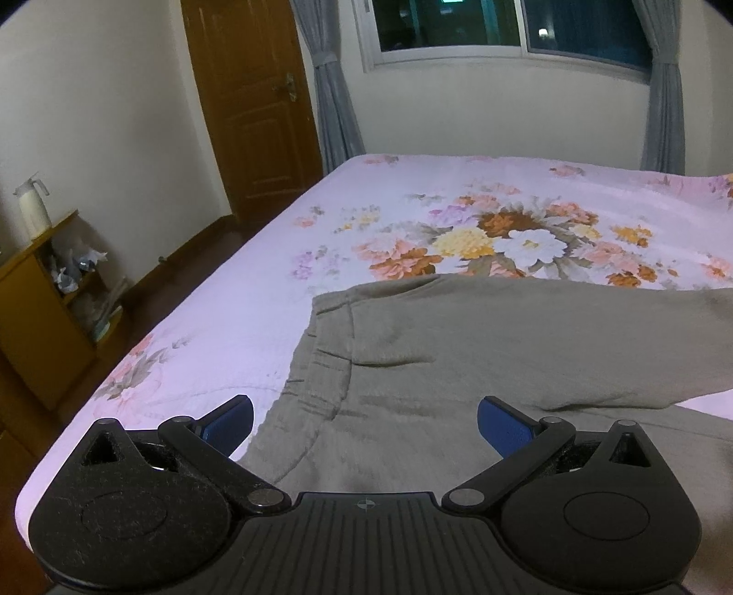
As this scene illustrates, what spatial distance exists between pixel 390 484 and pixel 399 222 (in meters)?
0.538

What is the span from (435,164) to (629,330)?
87.6 centimetres

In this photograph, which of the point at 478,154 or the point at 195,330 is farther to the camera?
the point at 478,154

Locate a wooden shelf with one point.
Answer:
(41, 311)

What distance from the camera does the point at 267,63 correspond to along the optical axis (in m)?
1.641

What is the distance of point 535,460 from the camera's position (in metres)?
0.073

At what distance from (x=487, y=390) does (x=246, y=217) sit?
2.519 meters

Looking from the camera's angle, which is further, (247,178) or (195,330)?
(247,178)

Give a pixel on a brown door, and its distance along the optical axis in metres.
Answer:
(252, 101), 1.838 metres

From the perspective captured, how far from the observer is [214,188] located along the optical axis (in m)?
2.359

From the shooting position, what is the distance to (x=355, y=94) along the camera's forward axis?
1696mm

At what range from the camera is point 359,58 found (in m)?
1.549

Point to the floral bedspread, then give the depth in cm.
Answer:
[412, 202], 76.8 cm

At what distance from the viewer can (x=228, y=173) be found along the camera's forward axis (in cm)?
225.6

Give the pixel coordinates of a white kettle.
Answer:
(32, 206)

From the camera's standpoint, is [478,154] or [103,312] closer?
[103,312]

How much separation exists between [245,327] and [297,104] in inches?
73.77

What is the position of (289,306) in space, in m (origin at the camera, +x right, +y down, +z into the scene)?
(-0.112, -0.011, 0.496)

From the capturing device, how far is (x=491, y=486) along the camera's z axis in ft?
0.211

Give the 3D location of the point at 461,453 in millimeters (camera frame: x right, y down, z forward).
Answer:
(83, 121, 273)

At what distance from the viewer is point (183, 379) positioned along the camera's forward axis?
1.312 ft
